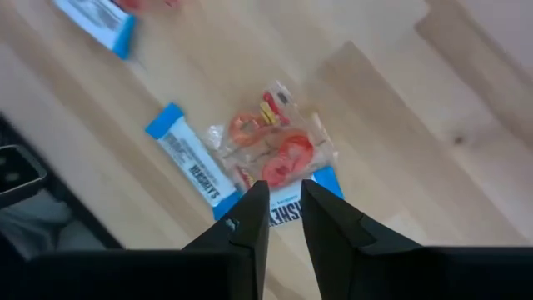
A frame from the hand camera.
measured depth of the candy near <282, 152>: 19.7 cm
